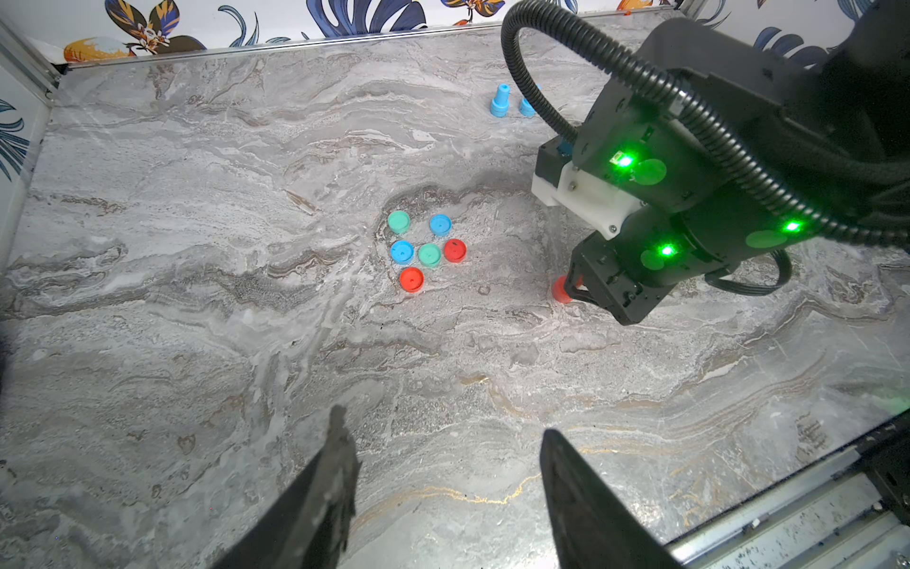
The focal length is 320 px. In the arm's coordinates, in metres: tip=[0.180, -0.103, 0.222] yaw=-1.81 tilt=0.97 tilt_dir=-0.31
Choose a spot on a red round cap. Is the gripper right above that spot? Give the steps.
Red round cap: pixel (456, 250)
Spot straight below the gripper: (423, 452)
Offset right in the picture ≈ 0.031 m
Offset up in the picture ≈ 0.196 m
Picture right, in the arm's axes = (cos(yaw), sin(yaw)) = (cos(-1.81), sin(-1.81)) = (-0.237, -0.972)
Picture up, in the arm's axes = (-sin(yaw), cos(yaw)) = (0.972, -0.237)
Move = offset right * picture right + offset up * picture up = 0.031 * (-0.237, -0.972) + 0.196 * (0.972, -0.237) = (0.183, -0.077) m
Target = tip + move = (0.180, -0.103) + (0.183, -0.077) = (0.363, -0.180) m
Length of the move = sqrt(0.183^2 + (-0.077)^2) = 0.199 m
Lined up (within 0.02 m)? 0.199 >= 0.02, so no
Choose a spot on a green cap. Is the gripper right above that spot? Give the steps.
Green cap: pixel (399, 220)
Spot straight below the gripper: (423, 452)
Offset right in the picture ≈ -0.037 m
Offset up in the picture ≈ 0.232 m
Picture right, in the arm's axes = (cos(yaw), sin(yaw)) = (cos(-1.81), sin(-1.81)) = (-0.237, -0.972)
Picture up, in the arm's axes = (-sin(yaw), cos(yaw)) = (0.972, -0.237)
Move = offset right * picture right + offset up * picture up = -0.037 * (-0.237, -0.972) + 0.232 * (0.972, -0.237) = (0.234, -0.019) m
Target = tip + move = (0.180, -0.103) + (0.234, -0.019) = (0.414, -0.122) m
Length of the move = sqrt(0.234^2 + (-0.019)^2) = 0.235 m
Lined up (within 0.02 m)? 0.235 >= 0.02, so no
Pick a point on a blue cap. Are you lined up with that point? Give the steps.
Blue cap: pixel (441, 224)
Spot straight below the gripper: (423, 452)
Offset right in the picture ≈ 0.013 m
Offset up in the picture ≈ 0.229 m
Picture right, in the arm's axes = (cos(yaw), sin(yaw)) = (cos(-1.81), sin(-1.81)) = (-0.237, -0.972)
Picture up, in the arm's axes = (-sin(yaw), cos(yaw)) = (0.972, -0.237)
Move = offset right * picture right + offset up * picture up = 0.013 * (-0.237, -0.972) + 0.229 * (0.972, -0.237) = (0.220, -0.067) m
Target = tip + move = (0.180, -0.103) + (0.220, -0.067) = (0.400, -0.170) m
Length of the move = sqrt(0.220^2 + (-0.067)^2) = 0.230 m
Lined up (within 0.02 m)? 0.230 >= 0.02, so no
